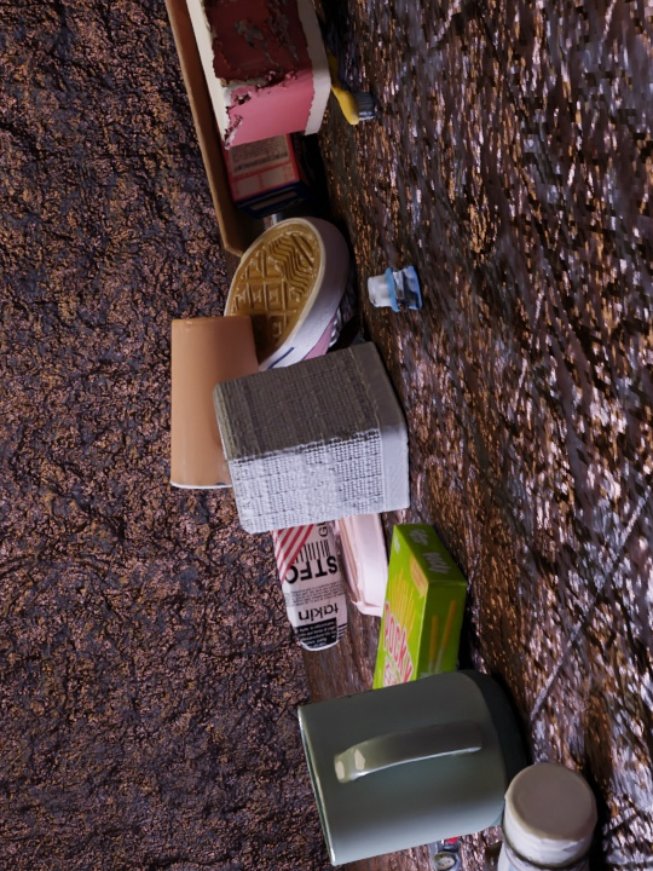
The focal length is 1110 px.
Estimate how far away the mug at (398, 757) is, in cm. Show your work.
Edges: (312, 787), (521, 738)
Real span ≈ 11.0 cm
Span in the image = √((521 - 312)² + (787 - 738)²) = 215 px
Depth = focal length × real span / span in the image = 1110 × 11.0 / 215 = 56.8 cm
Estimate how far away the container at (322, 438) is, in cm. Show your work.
Edges: (227, 462), (404, 421)
Real span ≈ 12.2 cm
Span in the image = √((404 - 227)² + (462 - 421)²) = 182 px
Depth = focal length × real span / span in the image = 1110 × 12.2 / 182 = 74.4 cm
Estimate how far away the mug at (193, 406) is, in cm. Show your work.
Edges: (215, 316), (212, 488)
Real span ≈ 12.8 cm
Span in the image = √((215 - 212)² + (488 - 316)²) = 172 px
Depth = focal length × real span / span in the image = 1110 × 12.8 / 172 = 82.6 cm
